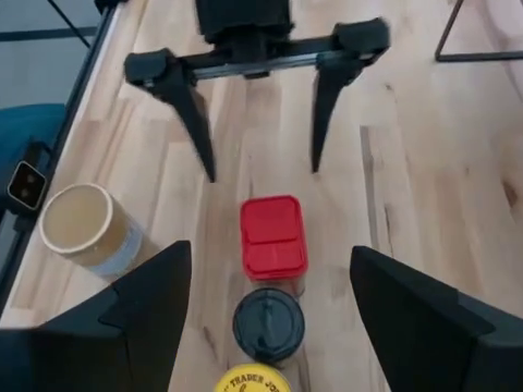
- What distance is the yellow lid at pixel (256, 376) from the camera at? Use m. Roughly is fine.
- 0.20 m from the camera.
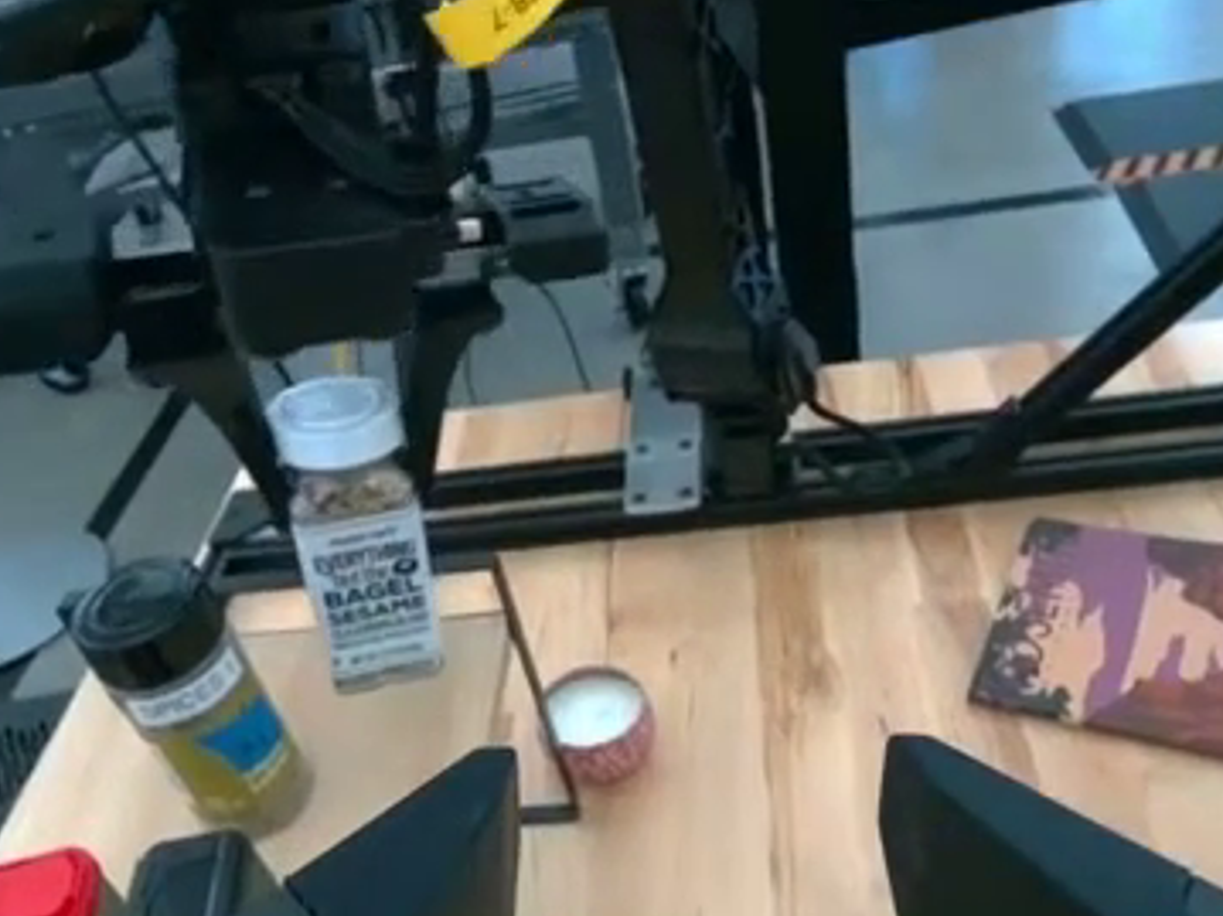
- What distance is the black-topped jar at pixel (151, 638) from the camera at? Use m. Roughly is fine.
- 0.35 m from the camera.
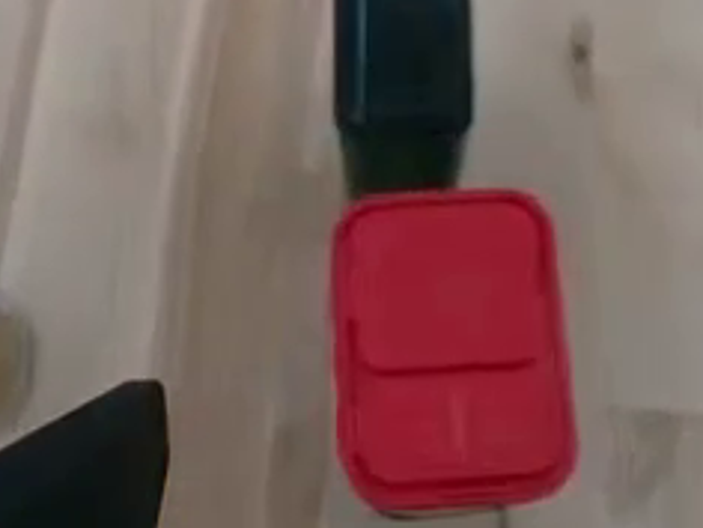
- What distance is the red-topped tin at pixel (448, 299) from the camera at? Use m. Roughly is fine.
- 0.20 m from the camera.
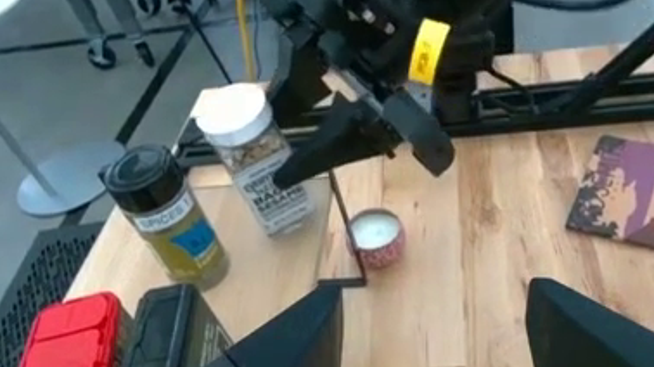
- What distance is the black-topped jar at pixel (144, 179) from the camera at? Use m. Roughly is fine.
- 0.34 m from the camera.
